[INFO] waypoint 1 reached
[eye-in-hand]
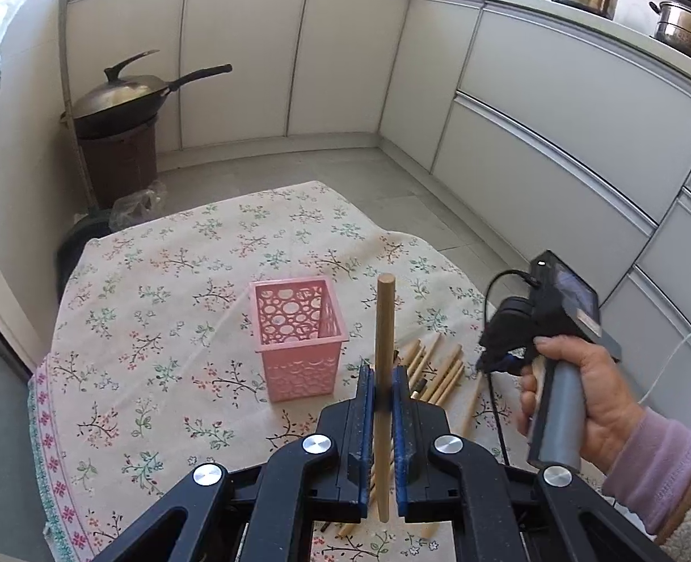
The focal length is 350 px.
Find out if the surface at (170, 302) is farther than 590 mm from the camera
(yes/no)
No
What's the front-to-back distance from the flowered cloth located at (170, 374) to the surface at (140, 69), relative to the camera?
480 mm farther.
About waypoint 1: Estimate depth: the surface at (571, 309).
I'd estimate 219 mm.
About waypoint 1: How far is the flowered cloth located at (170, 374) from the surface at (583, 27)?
About 1027 mm.
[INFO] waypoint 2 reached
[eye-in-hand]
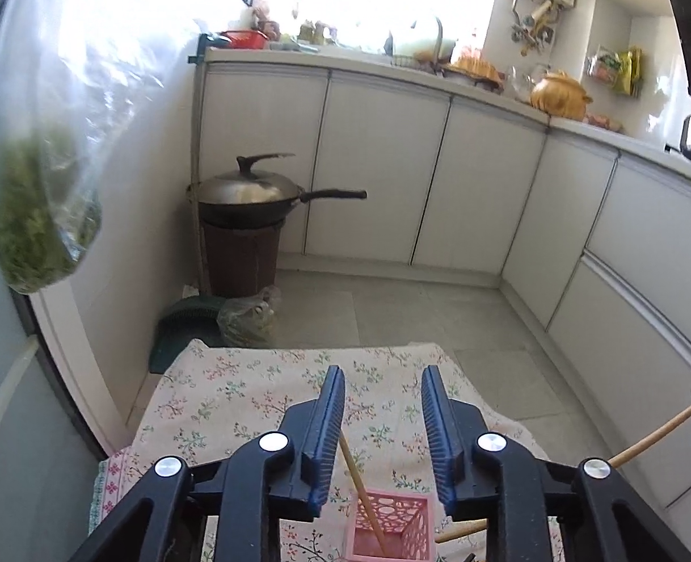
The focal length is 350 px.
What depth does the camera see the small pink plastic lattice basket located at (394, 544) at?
Maybe 304 mm.
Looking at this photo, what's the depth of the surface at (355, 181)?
Its depth is about 1147 mm.
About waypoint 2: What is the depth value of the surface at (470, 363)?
Close to 1016 mm.
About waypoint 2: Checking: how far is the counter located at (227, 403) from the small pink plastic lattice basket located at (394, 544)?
They're about 290 mm apart.
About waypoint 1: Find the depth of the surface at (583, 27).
About 510 mm from the camera.
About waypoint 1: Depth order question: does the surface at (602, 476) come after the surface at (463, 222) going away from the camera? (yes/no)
No
